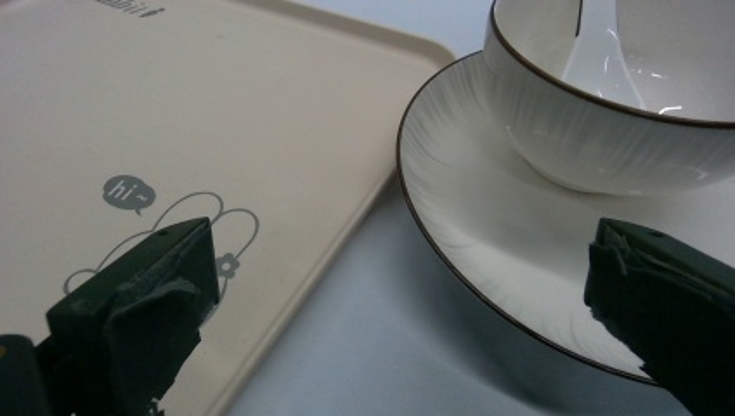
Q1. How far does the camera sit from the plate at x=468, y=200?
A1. 0.174 meters

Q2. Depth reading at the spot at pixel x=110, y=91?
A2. 0.241 meters

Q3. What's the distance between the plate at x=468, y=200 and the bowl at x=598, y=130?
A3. 0.066 meters

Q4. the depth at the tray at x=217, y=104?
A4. 0.229 meters

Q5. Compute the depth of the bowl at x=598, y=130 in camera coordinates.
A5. 0.116 meters

